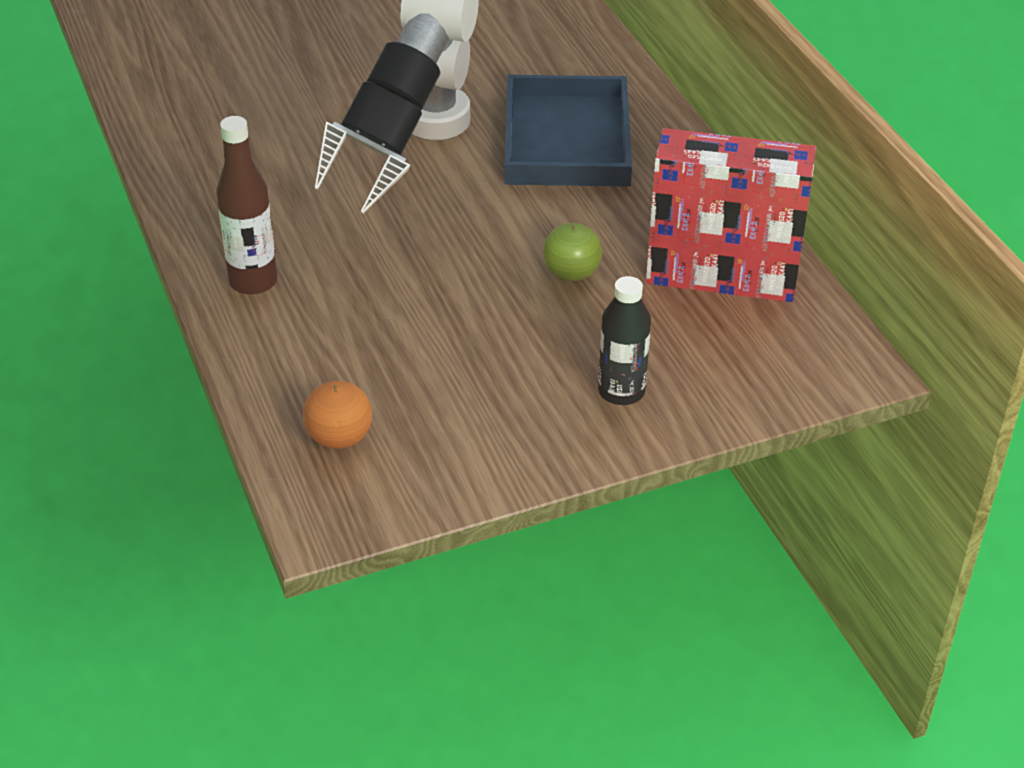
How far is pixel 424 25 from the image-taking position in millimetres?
2065

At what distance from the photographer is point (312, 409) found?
6.186 feet

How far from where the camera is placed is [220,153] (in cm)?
232.8

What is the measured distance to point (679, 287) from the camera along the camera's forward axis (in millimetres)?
2128

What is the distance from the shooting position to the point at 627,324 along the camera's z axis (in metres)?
1.900

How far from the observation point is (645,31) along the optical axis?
278.0 centimetres

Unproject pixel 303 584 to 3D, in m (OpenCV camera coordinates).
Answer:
(-0.217, 0.209, 1.799)

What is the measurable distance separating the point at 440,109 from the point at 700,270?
1.524 feet

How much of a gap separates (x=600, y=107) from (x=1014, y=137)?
1.536m

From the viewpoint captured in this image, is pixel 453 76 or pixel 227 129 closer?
pixel 227 129

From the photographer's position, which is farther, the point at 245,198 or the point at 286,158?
the point at 286,158

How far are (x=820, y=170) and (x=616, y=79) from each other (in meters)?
0.310

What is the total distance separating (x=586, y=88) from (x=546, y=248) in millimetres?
400

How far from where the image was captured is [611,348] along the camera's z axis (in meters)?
1.925

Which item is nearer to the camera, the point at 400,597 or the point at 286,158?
the point at 286,158

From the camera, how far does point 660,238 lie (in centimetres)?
208.2

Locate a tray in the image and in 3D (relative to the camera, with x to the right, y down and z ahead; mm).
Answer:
(567, 131), at (76, -345, 2365)

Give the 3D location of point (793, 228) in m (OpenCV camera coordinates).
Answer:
(0.331, -0.183, 2.034)
